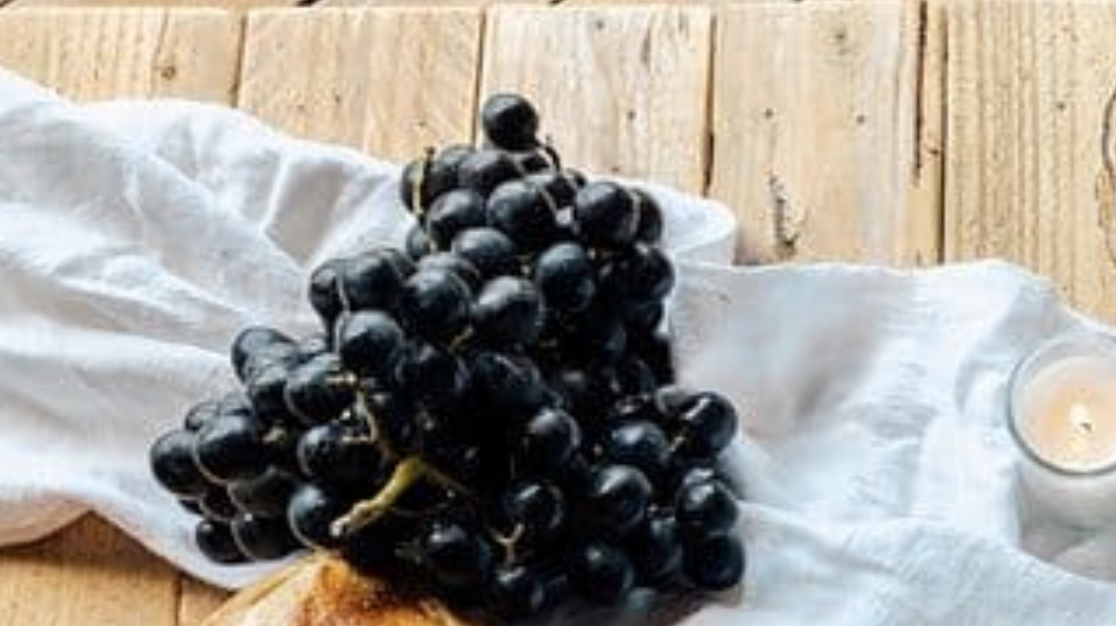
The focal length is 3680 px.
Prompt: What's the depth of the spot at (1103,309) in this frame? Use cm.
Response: About 122.1 centimetres

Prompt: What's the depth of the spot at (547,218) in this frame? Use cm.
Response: About 110.7 centimetres

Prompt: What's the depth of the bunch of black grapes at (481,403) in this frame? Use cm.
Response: About 108.2 centimetres

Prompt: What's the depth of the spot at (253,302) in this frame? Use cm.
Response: About 119.4 centimetres

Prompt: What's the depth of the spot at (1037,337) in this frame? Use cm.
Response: About 119.5 centimetres

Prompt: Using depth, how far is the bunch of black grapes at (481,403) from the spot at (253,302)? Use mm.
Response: About 149 millimetres

